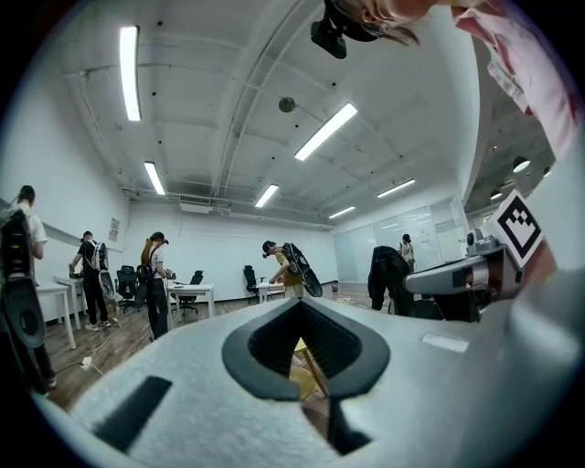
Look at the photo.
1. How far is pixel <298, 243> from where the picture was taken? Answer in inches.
214.4 inches.
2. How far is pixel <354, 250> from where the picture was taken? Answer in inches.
213.4 inches.
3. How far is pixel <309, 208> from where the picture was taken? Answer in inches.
228.1 inches.
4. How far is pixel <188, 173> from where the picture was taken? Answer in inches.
112.0 inches.
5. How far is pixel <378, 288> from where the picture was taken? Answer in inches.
43.5 inches.
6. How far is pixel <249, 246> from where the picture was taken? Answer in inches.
175.3 inches.
